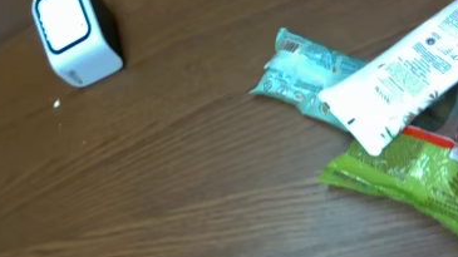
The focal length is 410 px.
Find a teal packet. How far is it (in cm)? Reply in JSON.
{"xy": [306, 68], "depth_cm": 41.9}
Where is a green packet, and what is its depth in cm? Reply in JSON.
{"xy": [436, 171], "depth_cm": 33.4}
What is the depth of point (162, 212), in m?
0.496
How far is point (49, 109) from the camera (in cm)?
62.4
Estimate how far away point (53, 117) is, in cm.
61.7
